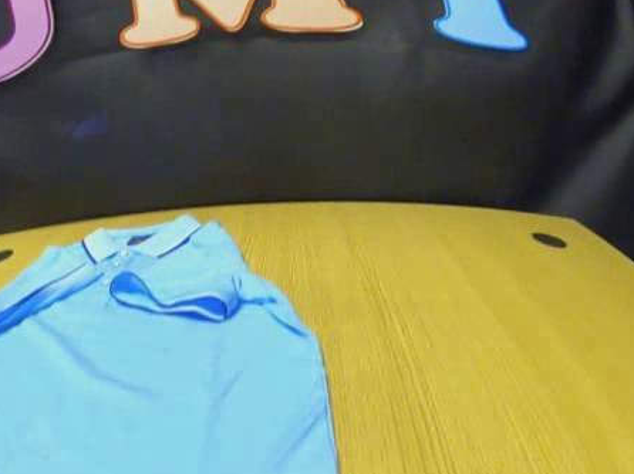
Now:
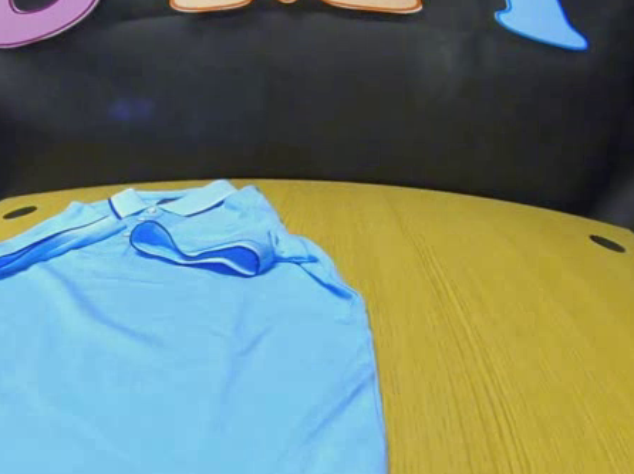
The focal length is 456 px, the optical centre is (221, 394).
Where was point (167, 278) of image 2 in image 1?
[148, 328]
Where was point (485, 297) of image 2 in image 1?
[426, 319]
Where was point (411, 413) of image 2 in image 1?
[358, 438]
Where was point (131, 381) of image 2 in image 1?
[131, 428]
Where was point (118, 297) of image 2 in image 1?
[108, 350]
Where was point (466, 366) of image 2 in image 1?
[406, 391]
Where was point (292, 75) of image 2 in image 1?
[240, 104]
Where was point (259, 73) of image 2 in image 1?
[208, 104]
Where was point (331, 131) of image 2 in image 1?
[282, 155]
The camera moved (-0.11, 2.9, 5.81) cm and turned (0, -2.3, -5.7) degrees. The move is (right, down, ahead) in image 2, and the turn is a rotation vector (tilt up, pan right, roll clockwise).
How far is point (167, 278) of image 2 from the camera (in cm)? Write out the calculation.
In image 1: (148, 328)
Lens distortion: too large to triangulate
Estimated depth ≈ 34.6 cm
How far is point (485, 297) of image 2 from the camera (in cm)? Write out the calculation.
In image 1: (426, 319)
Lens distortion: too large to triangulate
Estimated depth ≈ 30.2 cm
